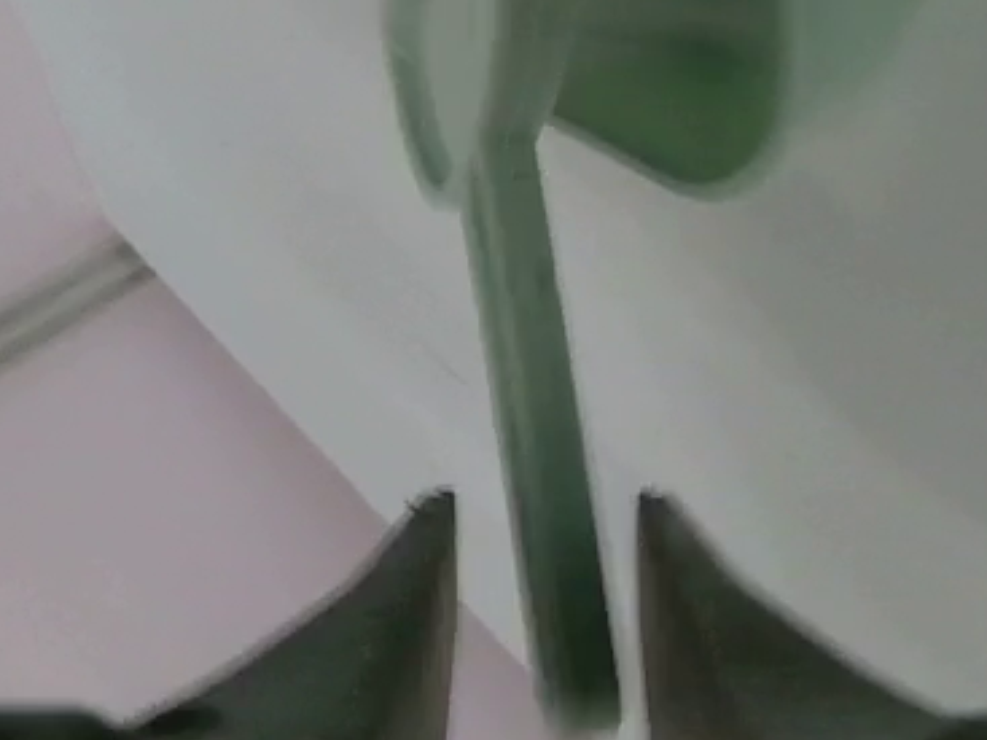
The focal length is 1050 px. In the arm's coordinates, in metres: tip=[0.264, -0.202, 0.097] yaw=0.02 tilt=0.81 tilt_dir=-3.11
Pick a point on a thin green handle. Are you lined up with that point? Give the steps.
Thin green handle: at (536, 370)
Where the gripper would land if lowered straight down: (550, 475)
Gap right in the picture ≈ -0.009 m
Gap up in the picture ≈ 0.011 m
Picture right, in the arm's axes = (cos(yaw), sin(yaw)) = (cos(0.02), sin(0.02)) = (1.000, 0.020)
Picture up, in the arm's axes = (-sin(yaw), cos(yaw)) = (-0.020, 1.000)
Move = gap right · picture right + gap up · picture up = -0.009 · (1.000, 0.020) + 0.011 · (-0.020, 1.000) = (-0.009, 0.011) m
Target = tip + move = (0.264, -0.202) + (-0.009, 0.011) = (0.255, -0.191) m
Distance to move = √((-0.009)² + 0.011²) = 0.014 m
Lined up (within 0.02 m)? 0.014 < 0.02, so yes
